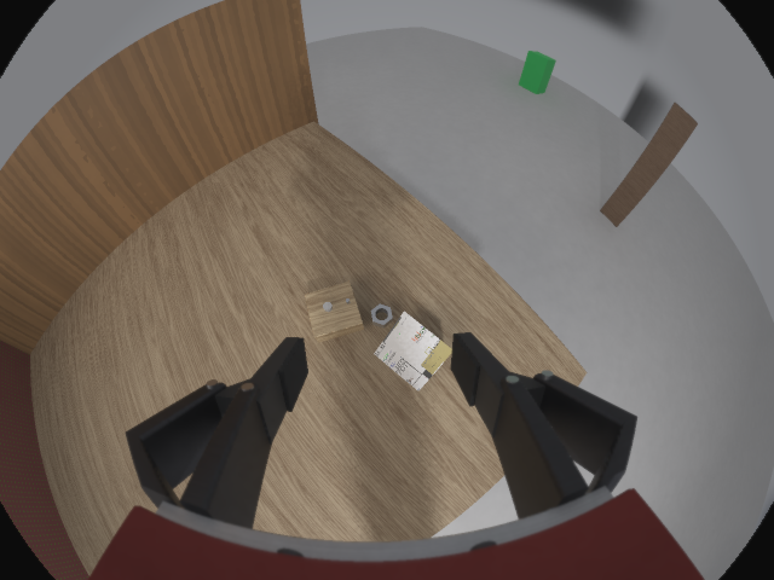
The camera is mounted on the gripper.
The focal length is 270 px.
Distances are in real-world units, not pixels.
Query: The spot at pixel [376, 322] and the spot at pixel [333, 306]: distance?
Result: 0.059 metres
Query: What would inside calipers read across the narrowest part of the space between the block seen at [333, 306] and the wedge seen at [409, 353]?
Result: 0.031 metres
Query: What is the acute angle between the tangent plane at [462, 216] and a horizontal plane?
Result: 0 degrees
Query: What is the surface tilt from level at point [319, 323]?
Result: 0 degrees
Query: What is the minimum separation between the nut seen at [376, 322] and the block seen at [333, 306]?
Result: 0.013 metres
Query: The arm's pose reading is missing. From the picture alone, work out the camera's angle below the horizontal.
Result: 64 degrees
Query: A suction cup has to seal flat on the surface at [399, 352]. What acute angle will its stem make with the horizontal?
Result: 52 degrees
